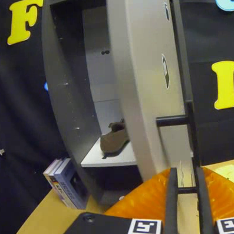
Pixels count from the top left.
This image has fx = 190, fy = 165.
nearer item, the spot at pixel (x=210, y=52) vs the dark shoe cabinet at (x=63, y=91): The dark shoe cabinet at (x=63, y=91)
farther object (the spot at pixel (x=28, y=91) | the brown shoe at (x=114, y=139)): The spot at pixel (x=28, y=91)
the spot at pixel (x=207, y=49) camera depth: 82 cm
the spot at pixel (x=81, y=32) distance from viewpoint: 70 cm
shallower of the spot at pixel (x=115, y=208) and the spot at pixel (x=204, y=16): The spot at pixel (x=115, y=208)
the spot at pixel (x=58, y=192) distance to camera: 70 cm
